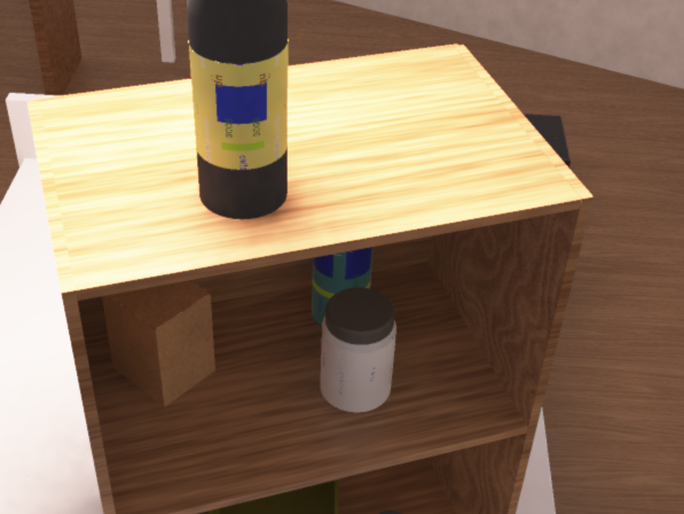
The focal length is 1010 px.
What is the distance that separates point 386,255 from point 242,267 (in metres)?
0.365

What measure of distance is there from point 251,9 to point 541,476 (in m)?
0.719

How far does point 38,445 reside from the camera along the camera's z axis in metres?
1.126

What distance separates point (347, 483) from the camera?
1.091 m

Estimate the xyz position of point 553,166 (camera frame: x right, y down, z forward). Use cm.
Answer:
(15.2, -6.5, 72.6)

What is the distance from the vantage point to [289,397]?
865mm

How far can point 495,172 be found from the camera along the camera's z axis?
0.718 metres

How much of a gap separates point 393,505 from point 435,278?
0.258m

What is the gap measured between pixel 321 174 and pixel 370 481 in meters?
0.492

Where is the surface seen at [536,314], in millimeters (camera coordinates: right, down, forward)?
(154, 46, 797)

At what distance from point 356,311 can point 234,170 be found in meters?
0.212

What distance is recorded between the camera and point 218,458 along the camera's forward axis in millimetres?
812

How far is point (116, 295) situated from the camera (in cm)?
82.1

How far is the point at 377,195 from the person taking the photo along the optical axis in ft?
2.268

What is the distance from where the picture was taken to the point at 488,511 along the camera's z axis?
3.192 feet

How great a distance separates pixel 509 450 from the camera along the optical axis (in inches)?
35.34

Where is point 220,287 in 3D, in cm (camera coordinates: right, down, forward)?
(-11.4, 2.8, 94.4)
